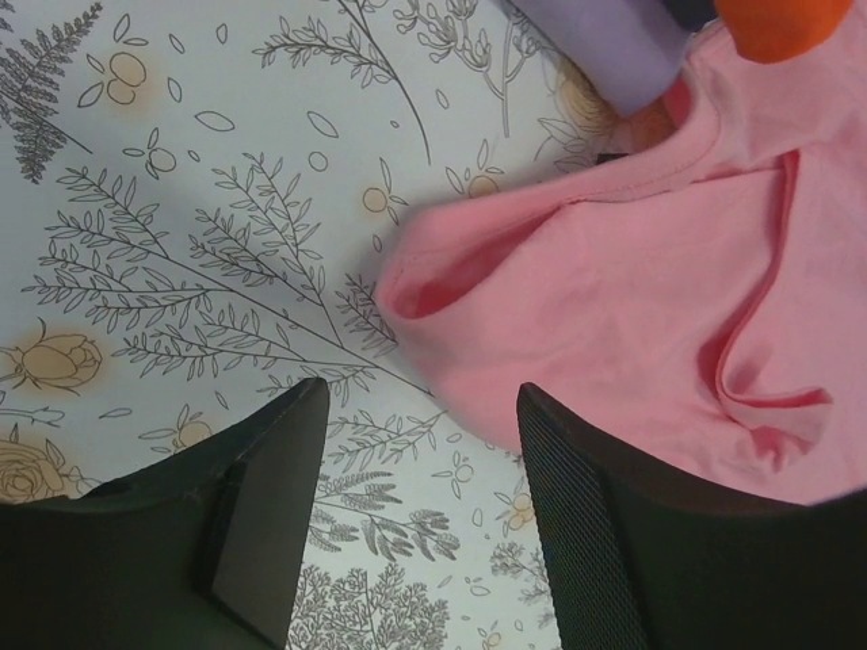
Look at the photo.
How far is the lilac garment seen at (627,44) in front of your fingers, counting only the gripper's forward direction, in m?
0.110
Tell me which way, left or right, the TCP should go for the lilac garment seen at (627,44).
right
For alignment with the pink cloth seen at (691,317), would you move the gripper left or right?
right
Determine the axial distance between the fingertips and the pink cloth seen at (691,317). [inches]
2.9
